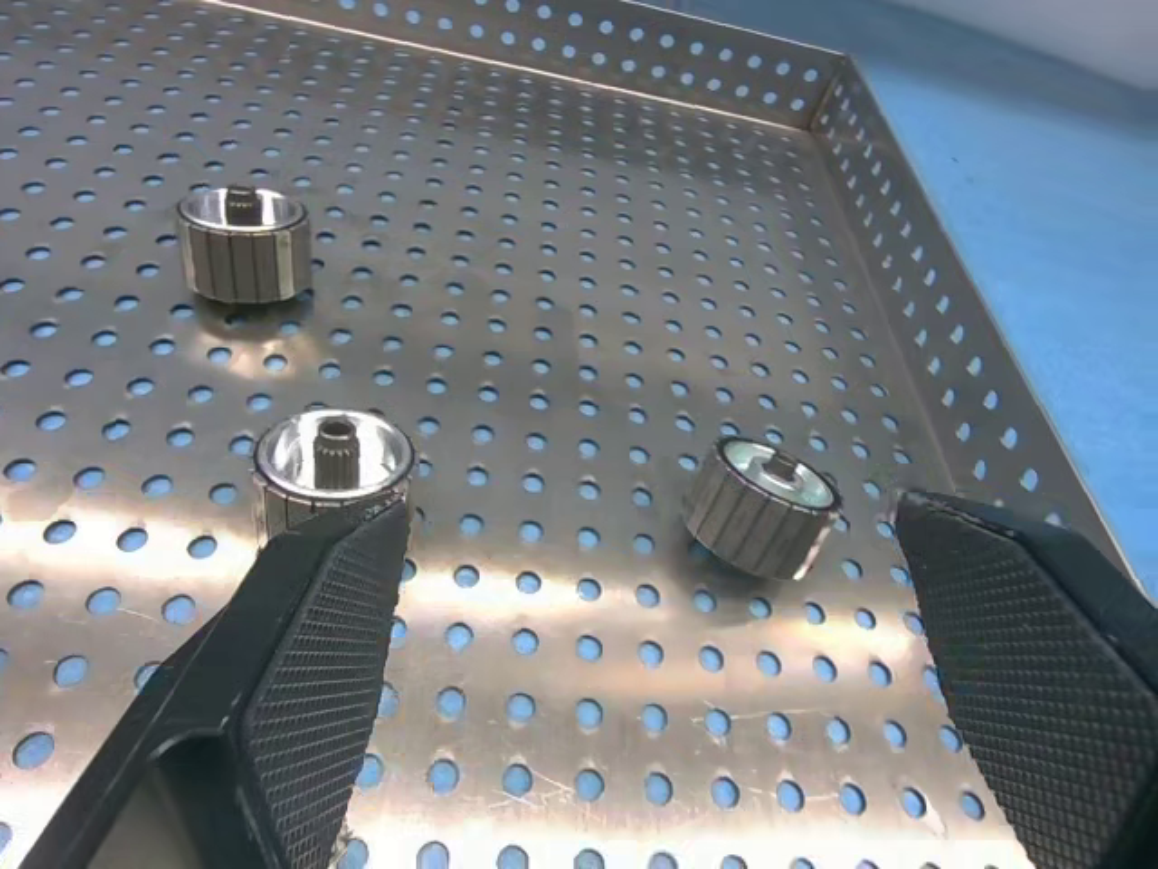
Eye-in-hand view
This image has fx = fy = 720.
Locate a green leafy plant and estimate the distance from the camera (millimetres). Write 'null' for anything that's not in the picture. null
Point to a roller, then give the depth in millimetres. Write 'null' for anything that's not in the picture. (764,504), 169 millimetres
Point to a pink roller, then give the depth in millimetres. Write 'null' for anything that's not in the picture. null
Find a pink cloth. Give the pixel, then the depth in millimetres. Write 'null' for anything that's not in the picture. null
